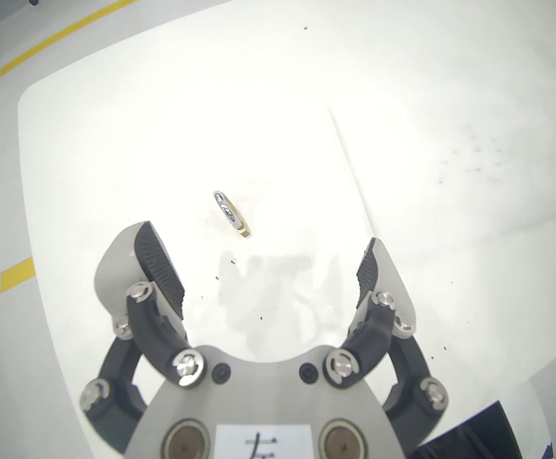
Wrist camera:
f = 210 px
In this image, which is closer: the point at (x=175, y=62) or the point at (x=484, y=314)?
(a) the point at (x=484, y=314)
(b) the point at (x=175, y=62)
a
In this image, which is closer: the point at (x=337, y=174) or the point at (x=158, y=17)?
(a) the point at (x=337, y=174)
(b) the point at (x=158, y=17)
a
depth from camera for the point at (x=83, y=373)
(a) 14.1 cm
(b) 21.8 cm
b
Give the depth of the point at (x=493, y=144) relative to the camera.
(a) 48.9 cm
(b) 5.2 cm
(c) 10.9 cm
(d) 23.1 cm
d
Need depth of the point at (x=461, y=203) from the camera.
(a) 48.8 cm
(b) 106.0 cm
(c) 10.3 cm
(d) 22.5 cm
d
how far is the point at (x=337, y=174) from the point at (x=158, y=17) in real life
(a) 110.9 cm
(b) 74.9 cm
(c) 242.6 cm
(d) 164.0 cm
d
